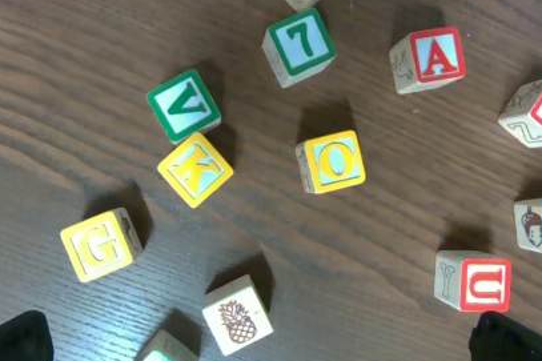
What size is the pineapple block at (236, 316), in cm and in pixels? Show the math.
True span ~ 3.5 cm
Edges: (221, 287), (250, 344)
Span in pixels = sqrt((250 - 221)**2 + (344 - 287)**2) = 64 px
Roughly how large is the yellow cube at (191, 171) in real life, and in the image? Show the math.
True span ~ 3.0 cm
Edges: (173, 189), (216, 150)
Span in pixels = sqrt((216 - 173)**2 + (189 - 150)**2) = 58 px
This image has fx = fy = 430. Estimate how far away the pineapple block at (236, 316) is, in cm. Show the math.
Depth = focal length * true span / span in pixels = 430 * 3.5 / 64 = 23.5 cm
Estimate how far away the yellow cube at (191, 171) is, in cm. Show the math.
Depth = focal length * true span / span in pixels = 430 * 3.0 / 58 = 22.2 cm
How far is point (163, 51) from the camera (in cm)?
25.8
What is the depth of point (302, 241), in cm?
26.7
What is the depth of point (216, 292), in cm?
25.2
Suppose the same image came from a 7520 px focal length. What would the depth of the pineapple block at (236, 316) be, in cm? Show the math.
Depth = focal length * true span / span in pixels = 7520 * 3.5 / 64 = 411.2 cm
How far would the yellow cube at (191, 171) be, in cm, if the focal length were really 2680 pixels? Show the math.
Depth = focal length * true span / span in pixels = 2680 * 3.0 / 58 = 138.6 cm
